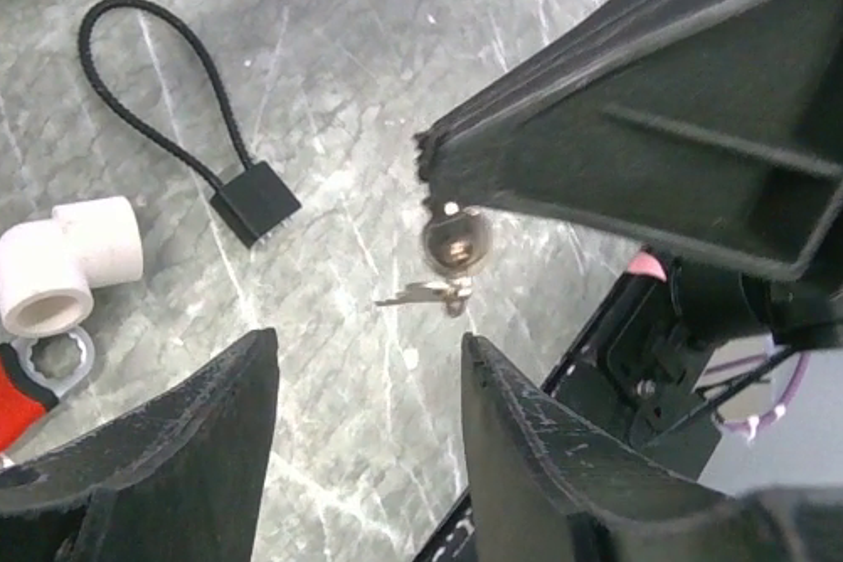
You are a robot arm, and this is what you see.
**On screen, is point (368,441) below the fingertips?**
yes

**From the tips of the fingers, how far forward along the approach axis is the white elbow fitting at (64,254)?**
about 10.2 cm

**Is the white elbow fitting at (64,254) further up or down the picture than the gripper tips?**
up

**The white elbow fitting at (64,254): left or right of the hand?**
left

